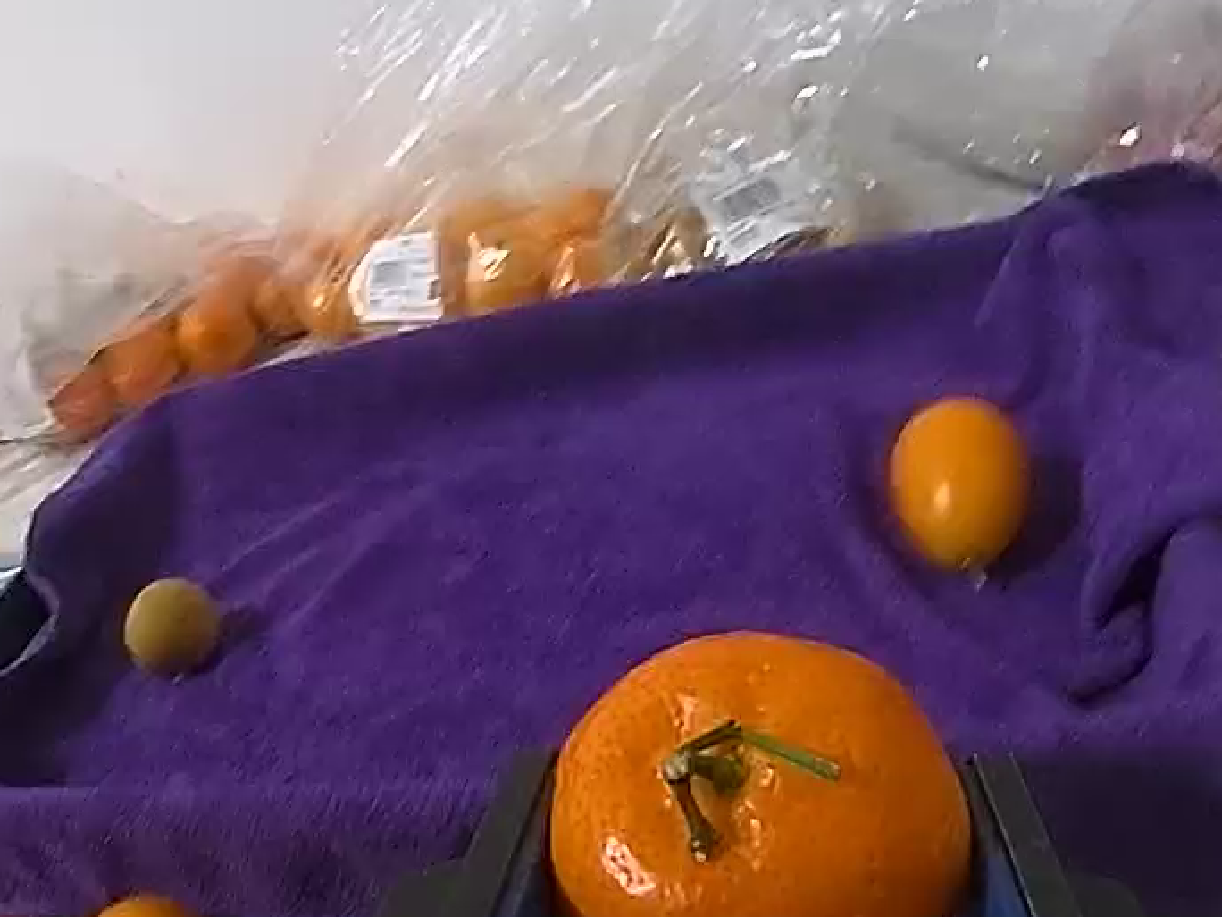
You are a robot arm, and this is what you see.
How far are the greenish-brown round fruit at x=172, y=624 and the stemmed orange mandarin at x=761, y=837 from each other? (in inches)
Roughly 9.5 in

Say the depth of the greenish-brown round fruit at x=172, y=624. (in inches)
Roughly 10.7 in

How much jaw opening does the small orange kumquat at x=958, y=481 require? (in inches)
Roughly 1.3 in

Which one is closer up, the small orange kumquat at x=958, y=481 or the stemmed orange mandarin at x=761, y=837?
The stemmed orange mandarin

